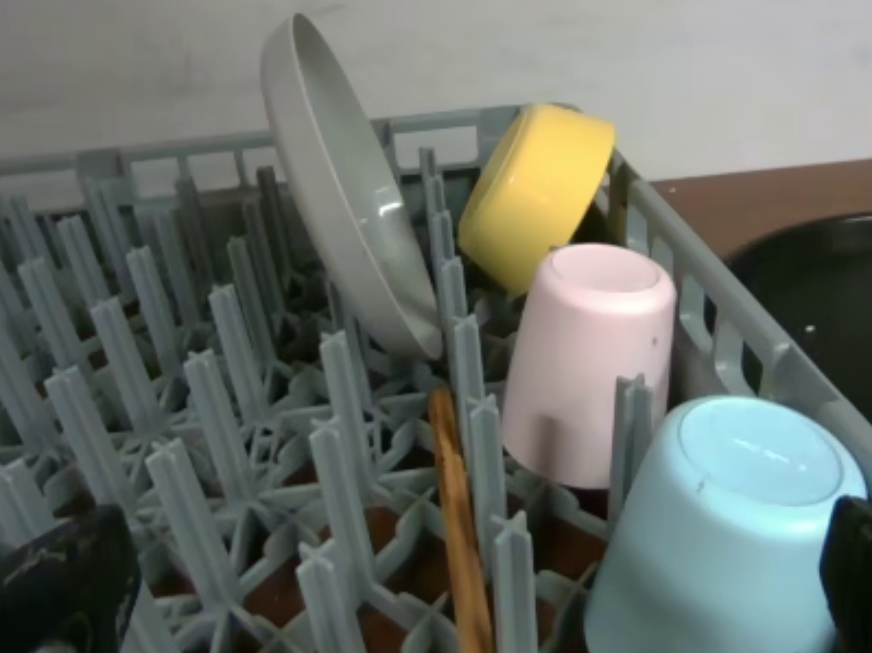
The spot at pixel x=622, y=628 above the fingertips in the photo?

no

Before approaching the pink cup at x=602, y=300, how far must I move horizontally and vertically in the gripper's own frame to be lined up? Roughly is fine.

45 millimeters to the right and 50 millimeters down

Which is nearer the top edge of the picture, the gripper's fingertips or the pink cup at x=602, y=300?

the pink cup at x=602, y=300

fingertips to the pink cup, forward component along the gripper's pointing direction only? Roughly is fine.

about 170 millimeters

